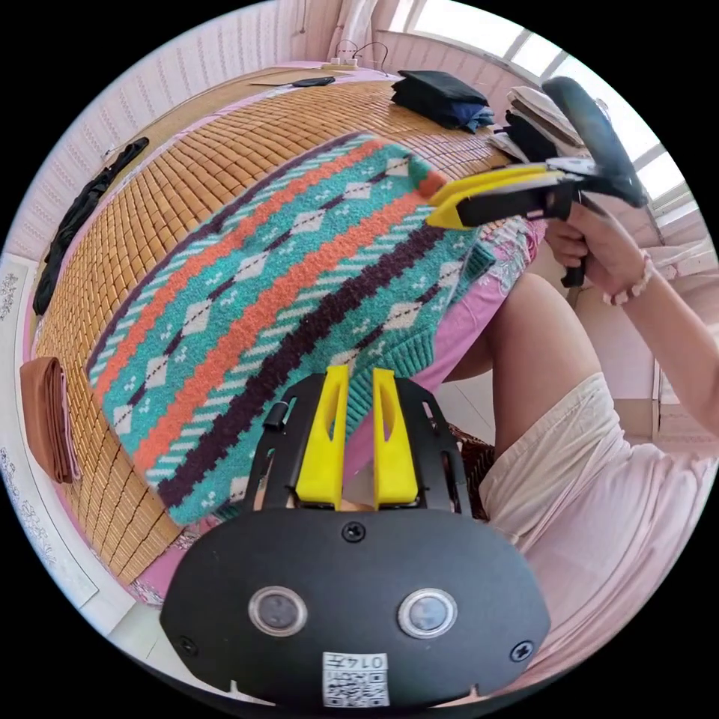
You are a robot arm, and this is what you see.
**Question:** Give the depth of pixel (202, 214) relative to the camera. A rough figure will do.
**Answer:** I'd estimate 0.24 m.

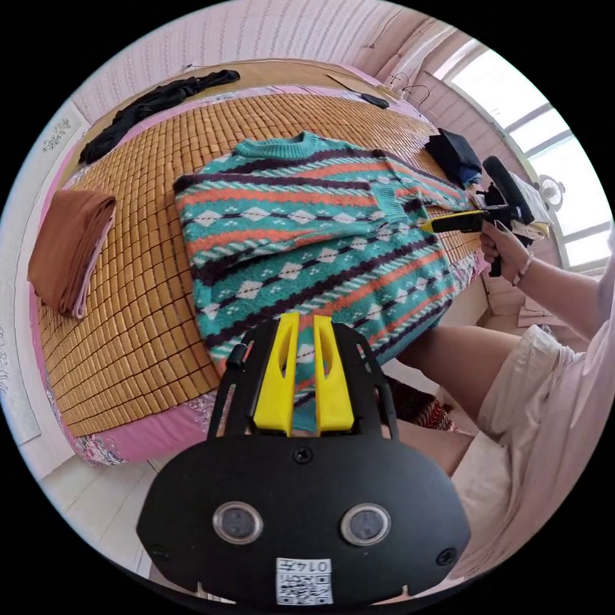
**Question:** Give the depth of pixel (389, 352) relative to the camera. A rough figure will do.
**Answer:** I'd estimate 0.36 m.

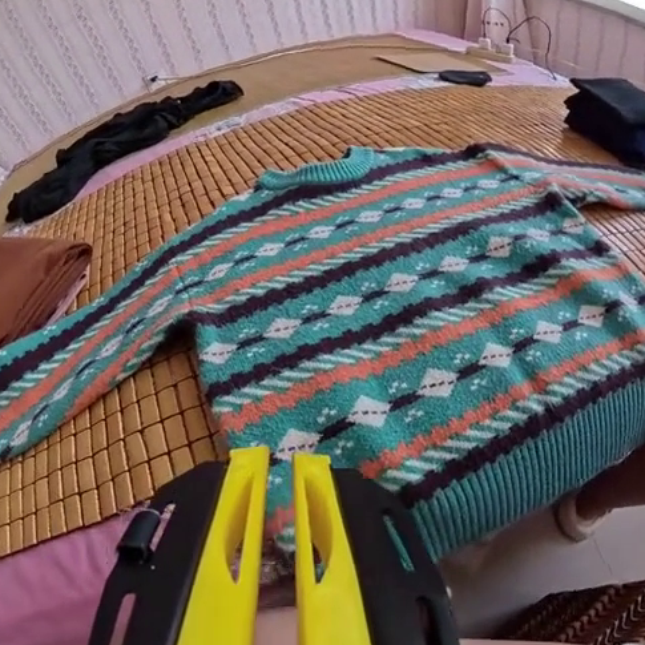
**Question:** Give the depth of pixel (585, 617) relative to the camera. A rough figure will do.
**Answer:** I'd estimate 0.31 m.

